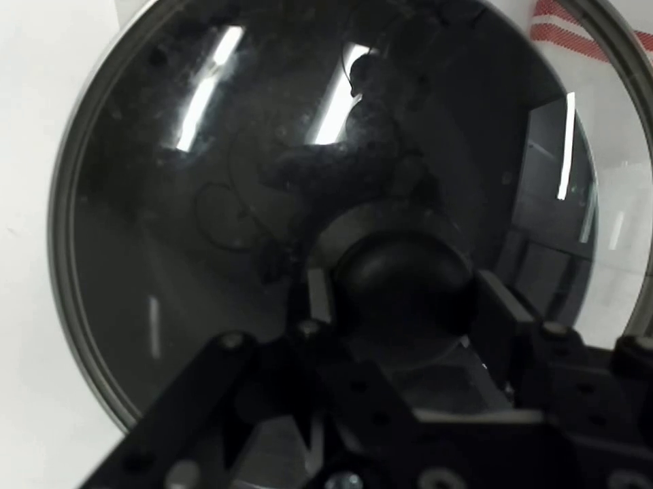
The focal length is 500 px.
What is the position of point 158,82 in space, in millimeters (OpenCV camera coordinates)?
(-65, -62, 190)

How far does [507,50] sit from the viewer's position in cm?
20.1

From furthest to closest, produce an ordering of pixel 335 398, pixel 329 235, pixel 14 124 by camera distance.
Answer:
1. pixel 14 124
2. pixel 329 235
3. pixel 335 398

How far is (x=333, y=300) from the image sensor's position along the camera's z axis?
143 millimetres

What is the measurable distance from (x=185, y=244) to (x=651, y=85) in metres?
0.190

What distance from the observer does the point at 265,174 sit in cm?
19.7

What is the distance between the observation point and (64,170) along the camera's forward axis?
18.9 centimetres

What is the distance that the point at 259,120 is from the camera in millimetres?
193

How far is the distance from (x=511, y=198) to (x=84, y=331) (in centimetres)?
18.3

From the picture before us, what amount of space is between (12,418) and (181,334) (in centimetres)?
21.0

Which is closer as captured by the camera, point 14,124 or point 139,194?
point 139,194

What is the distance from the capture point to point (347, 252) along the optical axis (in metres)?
0.156

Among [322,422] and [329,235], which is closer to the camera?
[322,422]

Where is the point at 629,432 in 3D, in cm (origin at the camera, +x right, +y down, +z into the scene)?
(5.2, 3.2, 8.8)

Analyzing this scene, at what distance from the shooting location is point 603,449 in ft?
0.268

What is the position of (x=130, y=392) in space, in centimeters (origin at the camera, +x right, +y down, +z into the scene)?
(-8.2, 6.2, 20.4)

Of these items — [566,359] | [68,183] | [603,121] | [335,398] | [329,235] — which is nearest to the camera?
[335,398]

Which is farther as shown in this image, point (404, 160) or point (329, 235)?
point (404, 160)

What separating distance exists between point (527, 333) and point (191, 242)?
0.130m

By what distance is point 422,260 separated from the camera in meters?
0.151

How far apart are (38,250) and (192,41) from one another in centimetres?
19.7

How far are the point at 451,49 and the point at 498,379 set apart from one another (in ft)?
0.413

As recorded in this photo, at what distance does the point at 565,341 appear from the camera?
12.4cm
